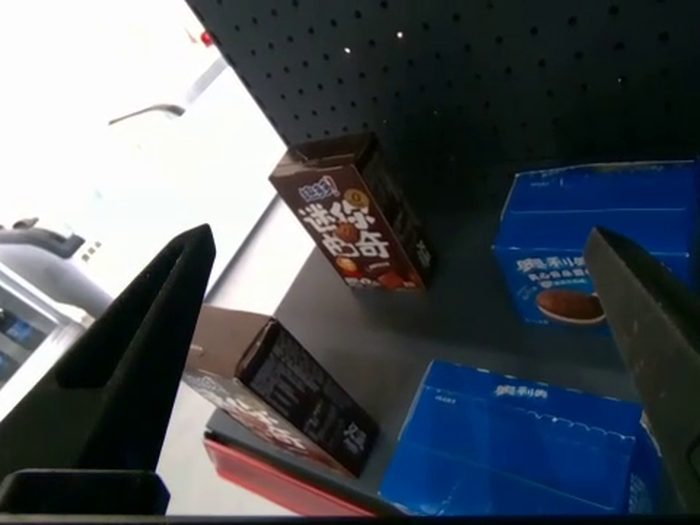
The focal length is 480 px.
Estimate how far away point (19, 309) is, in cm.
145.5
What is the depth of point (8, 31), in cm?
177.2
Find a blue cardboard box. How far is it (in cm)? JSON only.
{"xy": [518, 446], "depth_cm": 21.9}
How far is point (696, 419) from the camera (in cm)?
7.9
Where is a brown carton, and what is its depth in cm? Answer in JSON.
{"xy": [330, 180], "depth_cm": 36.7}
